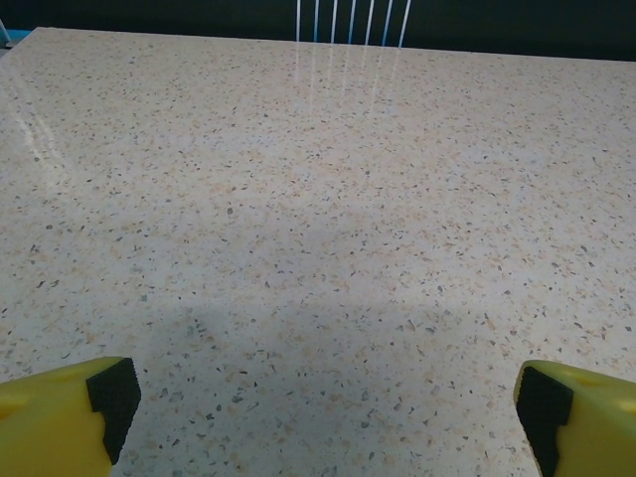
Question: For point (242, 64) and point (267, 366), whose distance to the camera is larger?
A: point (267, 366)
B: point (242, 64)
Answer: B

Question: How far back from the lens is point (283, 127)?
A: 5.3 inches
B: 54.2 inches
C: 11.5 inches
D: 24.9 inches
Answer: C

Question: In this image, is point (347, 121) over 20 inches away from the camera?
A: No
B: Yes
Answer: A

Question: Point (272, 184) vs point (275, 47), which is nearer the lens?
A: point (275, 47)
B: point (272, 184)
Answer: B

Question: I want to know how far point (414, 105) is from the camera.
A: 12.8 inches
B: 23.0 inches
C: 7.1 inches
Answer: A

